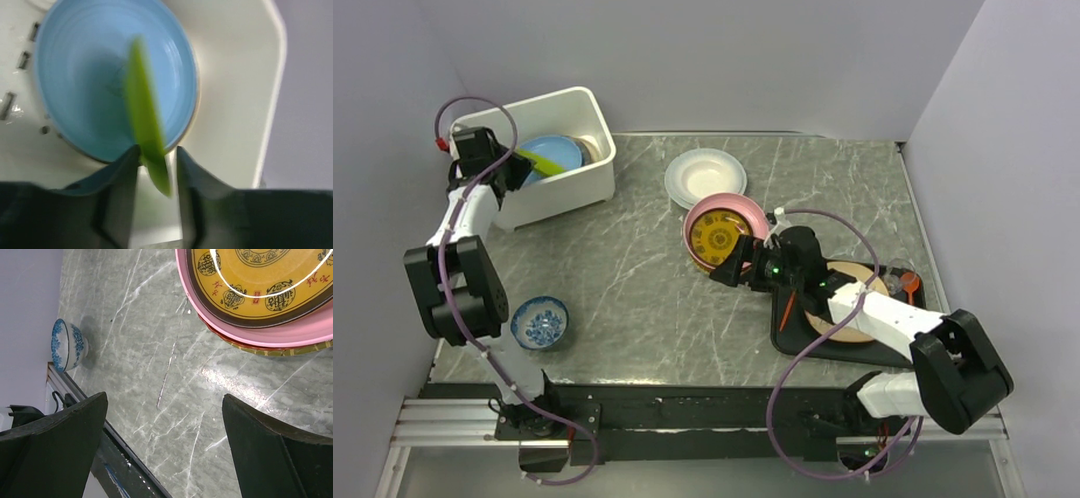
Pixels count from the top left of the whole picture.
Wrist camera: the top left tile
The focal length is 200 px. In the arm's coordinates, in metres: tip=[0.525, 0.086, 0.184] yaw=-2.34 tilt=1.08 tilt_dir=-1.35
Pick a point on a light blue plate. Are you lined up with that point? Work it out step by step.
Light blue plate: pixel (83, 78)
Going straight down, the gripper lands at: (157, 149)
Offset right in the image ~ -0.008 m
Offset up in the image ~ 0.064 m
Image right, in the arm's axes = (cos(yaw), sin(yaw)) = (cos(-2.34), sin(-2.34)) = (-0.696, -0.718)
Image up, in the arm's axes = (-sin(yaw), cos(yaw)) = (0.718, -0.696)
Move = offset right * image right + offset up * image up = -0.008 * (-0.696, -0.718) + 0.064 * (0.718, -0.696) = (0.052, -0.039) m
New position = tip + move = (0.525, 0.086) + (0.052, -0.039) = (0.577, 0.047) m
Length of the move = sqrt(0.052**2 + (-0.039)**2) = 0.065 m
Lined up (within 0.02 m)? 0.065 >= 0.02, so no
